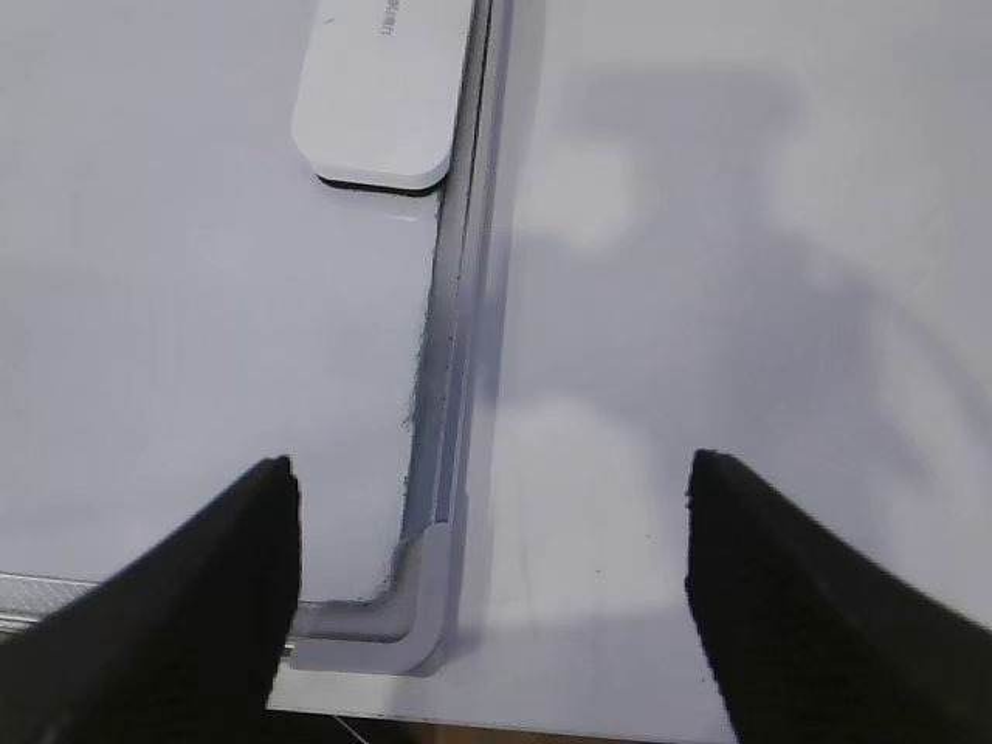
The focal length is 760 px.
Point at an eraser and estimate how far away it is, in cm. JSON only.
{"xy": [385, 86], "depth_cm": 30.2}
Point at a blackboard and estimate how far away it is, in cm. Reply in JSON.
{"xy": [450, 357], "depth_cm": 28.6}
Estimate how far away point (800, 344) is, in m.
0.302
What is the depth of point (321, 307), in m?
0.293
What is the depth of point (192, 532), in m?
0.093
